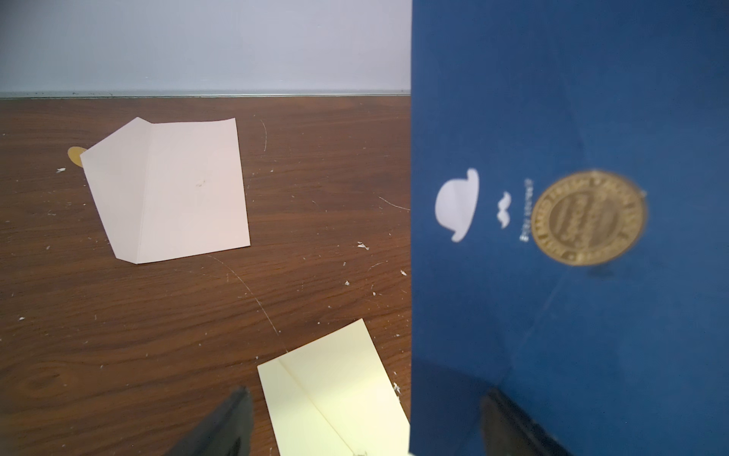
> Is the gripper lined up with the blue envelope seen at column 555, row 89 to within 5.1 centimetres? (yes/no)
No.
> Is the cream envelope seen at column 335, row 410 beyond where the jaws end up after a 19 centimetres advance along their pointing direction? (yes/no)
No.
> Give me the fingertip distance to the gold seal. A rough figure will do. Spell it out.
Nine centimetres.
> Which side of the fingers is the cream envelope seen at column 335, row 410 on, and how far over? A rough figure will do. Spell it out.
Left three centimetres.
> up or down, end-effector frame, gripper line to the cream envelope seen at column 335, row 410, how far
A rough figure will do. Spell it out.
Down fourteen centimetres.
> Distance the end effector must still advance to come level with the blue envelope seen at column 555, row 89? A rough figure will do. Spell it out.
One centimetre.
